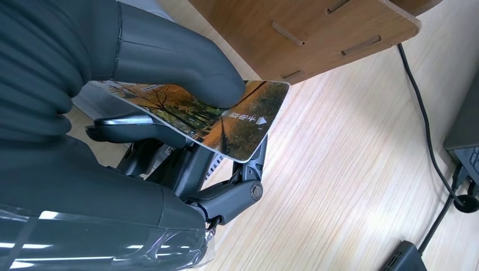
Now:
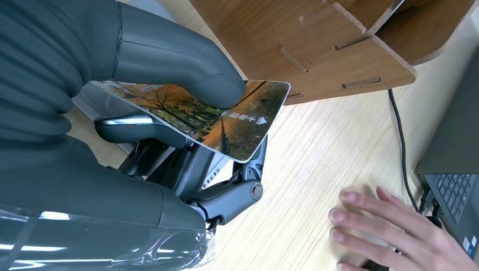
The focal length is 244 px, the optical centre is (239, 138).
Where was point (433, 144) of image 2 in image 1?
[461, 116]
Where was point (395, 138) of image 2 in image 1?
[416, 113]
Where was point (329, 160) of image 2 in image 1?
[344, 141]
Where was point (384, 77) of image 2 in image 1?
[385, 34]
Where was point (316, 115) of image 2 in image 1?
[324, 95]
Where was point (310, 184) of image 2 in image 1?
[325, 168]
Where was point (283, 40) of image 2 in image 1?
[274, 13]
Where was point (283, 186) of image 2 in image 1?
[295, 172]
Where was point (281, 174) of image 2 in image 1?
[292, 159]
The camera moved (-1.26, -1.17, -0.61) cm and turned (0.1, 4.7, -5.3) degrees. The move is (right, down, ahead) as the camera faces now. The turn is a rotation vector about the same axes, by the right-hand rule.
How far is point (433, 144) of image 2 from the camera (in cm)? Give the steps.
Same point in image 1: (461, 116)
Lens distortion: small
With the camera's turn undone = (461, 116) rotated by (-0.1, -4.7, 5.3) degrees = (428, 136)
Parallax in y = 136 - 144 = -8 px, too small to triangulate
Estimated depth ≈ 38.0 cm
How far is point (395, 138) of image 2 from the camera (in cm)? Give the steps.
Same point in image 1: (416, 113)
Lens distortion: small
With the camera's turn undone = (416, 113) rotated by (-0.1, -4.7, 5.3) degrees = (389, 129)
Parallax in y = 129 - 138 = -9 px, too small to triangulate
Estimated depth ≈ 35.0 cm
